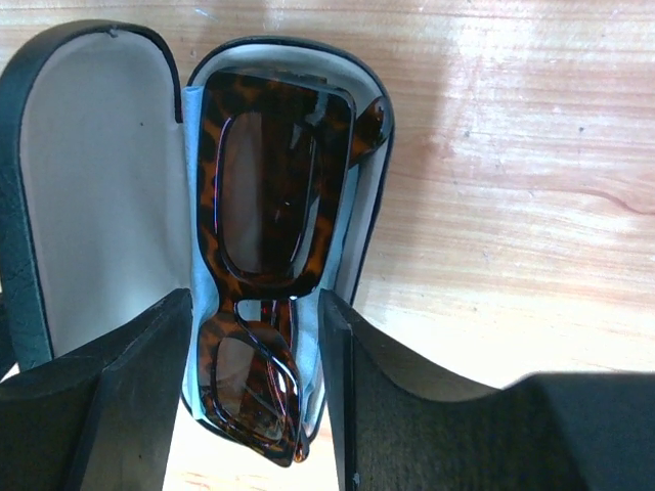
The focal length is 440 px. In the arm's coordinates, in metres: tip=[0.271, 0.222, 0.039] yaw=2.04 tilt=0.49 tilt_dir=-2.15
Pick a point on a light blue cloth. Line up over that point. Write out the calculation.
Light blue cloth: at (306, 350)
Going straight down, the gripper lands at: (253, 301)
Error right in the picture ≈ 0.019 m
Error up in the picture ≈ -0.015 m
Picture right, in the arm's axes = (cos(yaw), sin(yaw)) = (cos(2.04), sin(2.04)) = (-0.452, 0.892)
Picture up, in the arm's axes = (-sin(yaw), cos(yaw)) = (-0.892, -0.452)
Move = error right * picture right + error up * picture up = 0.019 * (-0.452, 0.892) + (-0.015) * (-0.892, -0.452) = (0.005, 0.024) m
Target = tip + move = (0.271, 0.222) + (0.005, 0.024) = (0.276, 0.246) m
Length of the move = sqrt(0.005^2 + 0.024^2) = 0.025 m
Lined up before the move (within 0.02 m)? 0.025 >= 0.02, so no
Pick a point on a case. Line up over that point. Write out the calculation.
Case: at (89, 142)
Going straight down, the gripper lands at: (253, 301)
Error right in the picture ≈ -0.032 m
Error up in the picture ≈ 0.058 m
Picture right, in the arm's axes = (cos(yaw), sin(yaw)) = (cos(2.04), sin(2.04)) = (-0.452, 0.892)
Picture up, in the arm's axes = (-sin(yaw), cos(yaw)) = (-0.892, -0.452)
Move = error right * picture right + error up * picture up = -0.032 * (-0.452, 0.892) + 0.058 * (-0.892, -0.452) = (-0.037, -0.055) m
Target = tip + move = (0.271, 0.222) + (-0.037, -0.055) = (0.234, 0.167) m
Length of the move = sqrt((-0.037)^2 + (-0.055)^2) = 0.066 m
Lined up before the move (within 0.02 m)? 0.066 >= 0.02, so no
